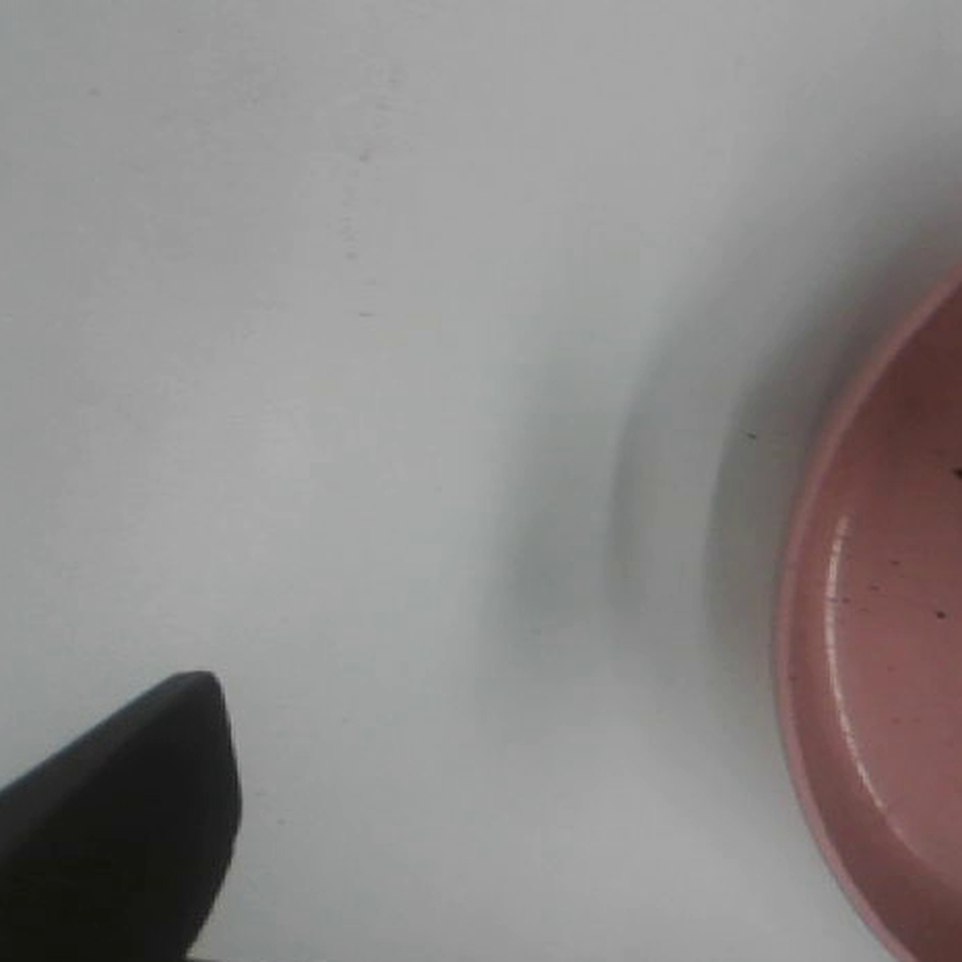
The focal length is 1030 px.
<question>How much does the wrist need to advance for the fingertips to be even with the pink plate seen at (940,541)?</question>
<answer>About 10.0 centimeters.</answer>
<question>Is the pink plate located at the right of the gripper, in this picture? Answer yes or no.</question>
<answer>Yes.</answer>
